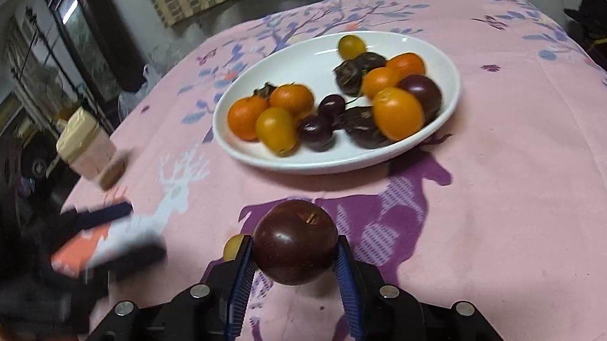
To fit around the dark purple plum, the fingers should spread 40 mm.
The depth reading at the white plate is 332 mm.
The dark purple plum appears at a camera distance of 106 mm.
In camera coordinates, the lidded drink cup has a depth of 286 mm.
